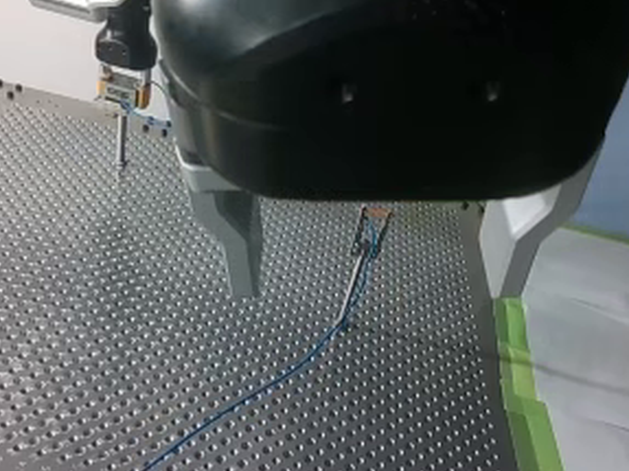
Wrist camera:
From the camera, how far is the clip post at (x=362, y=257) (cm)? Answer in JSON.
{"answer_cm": 72.9}
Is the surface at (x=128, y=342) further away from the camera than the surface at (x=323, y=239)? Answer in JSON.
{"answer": false}
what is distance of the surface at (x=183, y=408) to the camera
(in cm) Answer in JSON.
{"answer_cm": 63.8}
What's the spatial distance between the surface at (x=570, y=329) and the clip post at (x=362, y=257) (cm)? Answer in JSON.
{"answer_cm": 35.0}
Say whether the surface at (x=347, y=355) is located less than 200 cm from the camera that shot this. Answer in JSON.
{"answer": true}
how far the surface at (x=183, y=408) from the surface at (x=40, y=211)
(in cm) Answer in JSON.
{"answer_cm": 35.2}
